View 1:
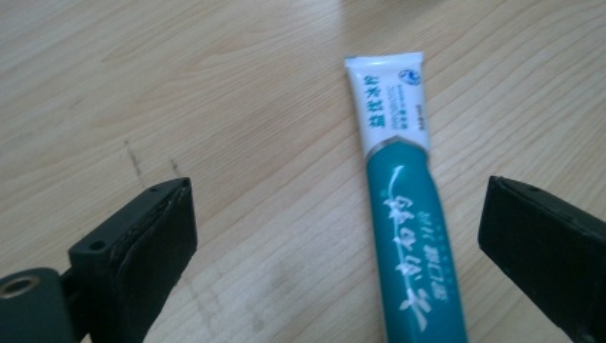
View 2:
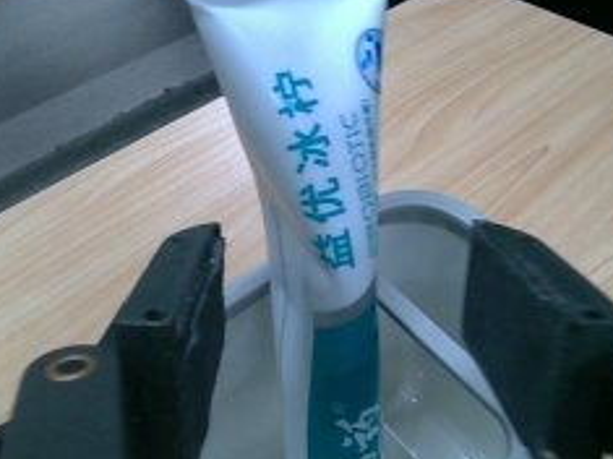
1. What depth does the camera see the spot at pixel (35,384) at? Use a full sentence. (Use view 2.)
Along the camera's viewing axis, the spot at pixel (35,384) is 0.065 metres out.
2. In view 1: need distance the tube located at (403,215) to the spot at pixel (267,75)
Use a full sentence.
Measured point to point, the tube located at (403,215) and the spot at pixel (267,75) are 0.128 metres apart.
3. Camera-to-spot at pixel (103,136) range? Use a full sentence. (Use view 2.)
The image puts the spot at pixel (103,136) at a depth of 1.338 metres.
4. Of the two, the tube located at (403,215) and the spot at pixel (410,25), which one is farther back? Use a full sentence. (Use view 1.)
Comparing the spot at pixel (410,25) and the tube located at (403,215), the more distant object is the spot at pixel (410,25).
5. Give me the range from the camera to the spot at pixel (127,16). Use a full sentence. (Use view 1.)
The camera sees the spot at pixel (127,16) at a depth of 0.250 metres.
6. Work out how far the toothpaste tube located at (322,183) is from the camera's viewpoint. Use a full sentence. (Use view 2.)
The range from the camera to the toothpaste tube located at (322,183) is 0.084 metres.
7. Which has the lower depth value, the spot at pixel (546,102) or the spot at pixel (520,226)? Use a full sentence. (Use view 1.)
Of the spot at pixel (546,102) and the spot at pixel (520,226), the one in front from the camera's view is the spot at pixel (520,226).
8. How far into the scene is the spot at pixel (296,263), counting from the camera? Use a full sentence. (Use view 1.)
The spot at pixel (296,263) lies at roughly 0.156 metres from the camera.
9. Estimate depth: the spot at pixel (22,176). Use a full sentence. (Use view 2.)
The distance between the lens and the spot at pixel (22,176) is 1.258 metres.
